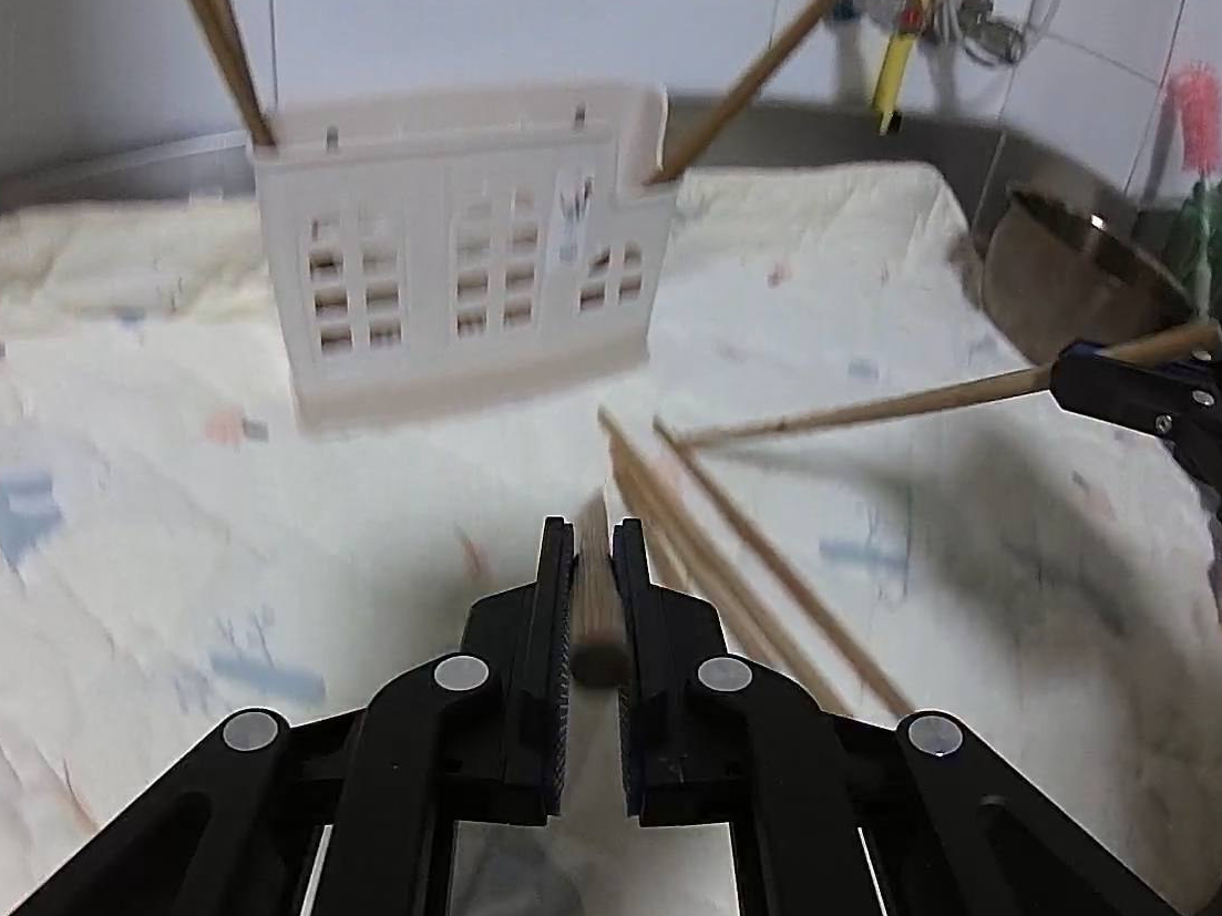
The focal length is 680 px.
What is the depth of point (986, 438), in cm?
35.9
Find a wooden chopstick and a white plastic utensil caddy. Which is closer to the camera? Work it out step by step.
Wooden chopstick: at (1174, 343), depth ≈ 15.2 cm
White plastic utensil caddy: at (461, 248), depth ≈ 27.8 cm
Depths: 15.2 < 27.8
Closer: wooden chopstick
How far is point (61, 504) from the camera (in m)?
0.24
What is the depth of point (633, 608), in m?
0.10
